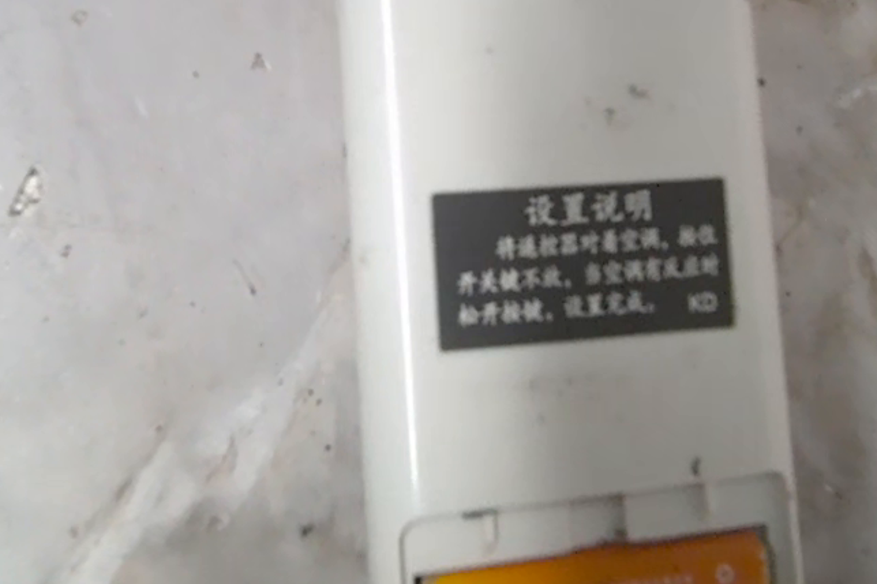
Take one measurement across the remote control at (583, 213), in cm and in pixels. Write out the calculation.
Actual span ≈ 5.3 cm
Edge pixels: (351, 229), (769, 201)
Span in the image = √((769 − 351)² + (229 − 201)²) = 419 px
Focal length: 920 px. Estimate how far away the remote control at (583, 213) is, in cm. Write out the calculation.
Depth = focal length × actual span ÷ span in the image = 920 × 5.3 ÷ 419 = 11.6 cm
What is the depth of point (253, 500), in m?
0.12
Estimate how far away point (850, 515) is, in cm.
13.2
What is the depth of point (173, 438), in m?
0.12
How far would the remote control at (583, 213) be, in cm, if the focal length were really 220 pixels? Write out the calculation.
Depth = focal length × actual span ÷ span in the image = 220 × 5.3 ÷ 419 = 2.8 cm
